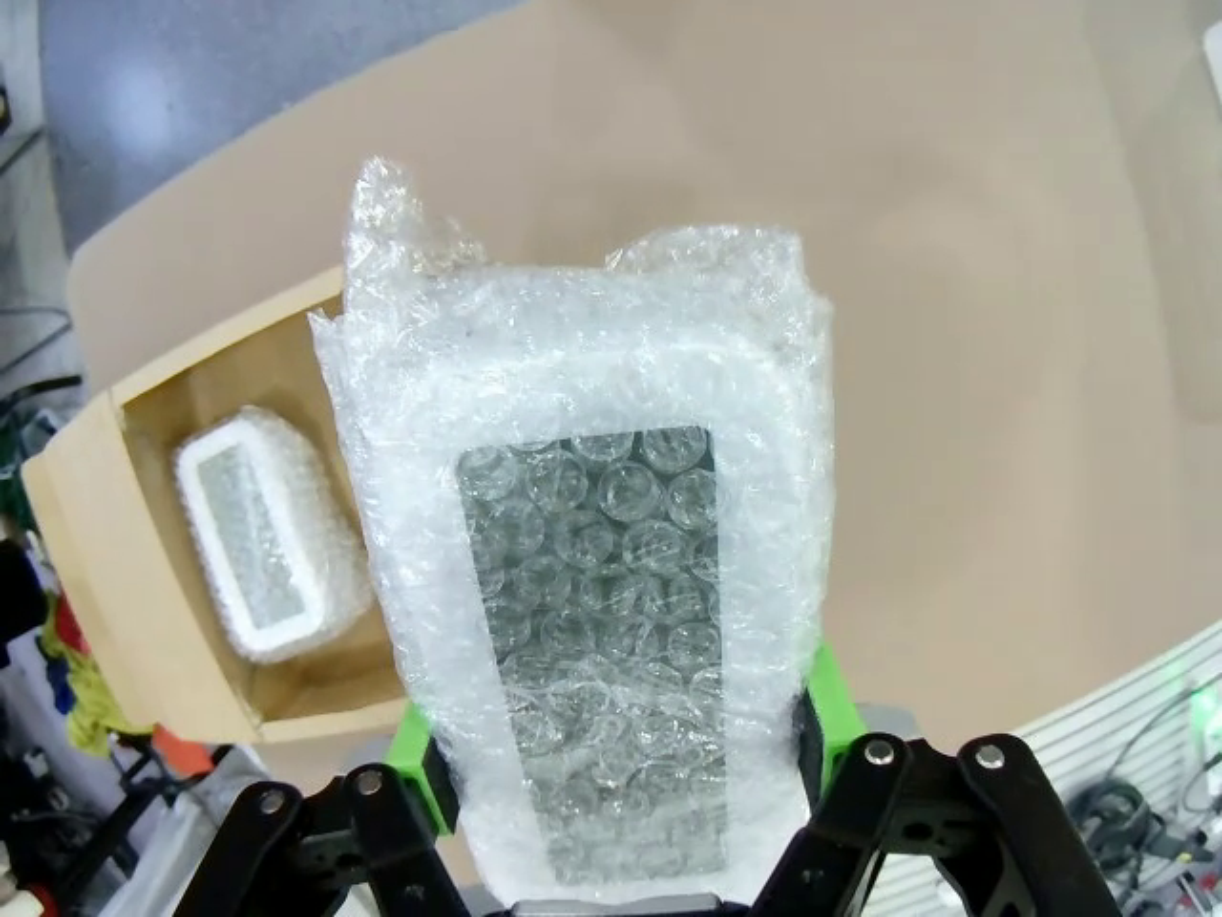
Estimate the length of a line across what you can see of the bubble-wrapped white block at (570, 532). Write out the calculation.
Physical span ≈ 7.7 cm
Edges: (365, 532), (829, 532)
Span in the image = 829 - 365 = 464 px
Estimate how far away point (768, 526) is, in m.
0.11
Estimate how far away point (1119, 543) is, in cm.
42.2
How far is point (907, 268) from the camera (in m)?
0.39
